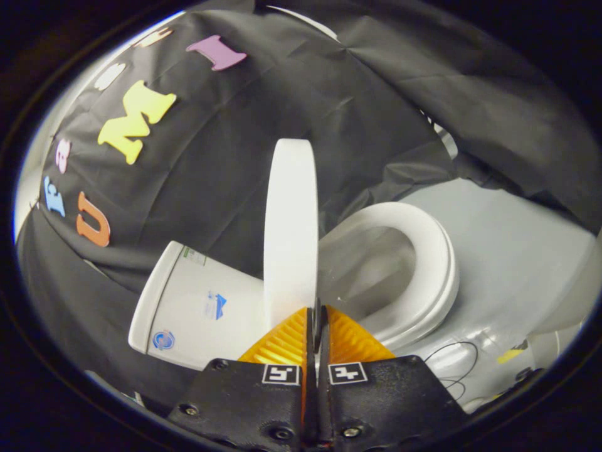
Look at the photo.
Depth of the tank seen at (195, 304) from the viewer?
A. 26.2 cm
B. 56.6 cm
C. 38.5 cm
C. 38.5 cm
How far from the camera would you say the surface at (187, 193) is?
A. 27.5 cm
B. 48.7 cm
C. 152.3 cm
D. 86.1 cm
D. 86.1 cm
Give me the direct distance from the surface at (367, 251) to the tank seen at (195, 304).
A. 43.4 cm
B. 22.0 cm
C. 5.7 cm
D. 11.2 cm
A. 43.4 cm
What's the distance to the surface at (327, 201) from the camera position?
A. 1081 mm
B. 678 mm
A. 1081 mm
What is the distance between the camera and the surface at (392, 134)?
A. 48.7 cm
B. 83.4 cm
B. 83.4 cm
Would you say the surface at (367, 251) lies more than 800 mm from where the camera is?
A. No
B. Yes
A. No
